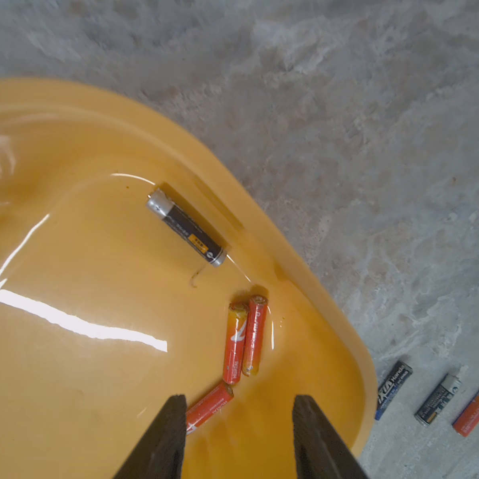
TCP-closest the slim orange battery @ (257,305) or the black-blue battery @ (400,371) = the slim orange battery
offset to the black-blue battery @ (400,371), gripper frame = 11.3 cm right / 6.7 cm down / 7.3 cm forward
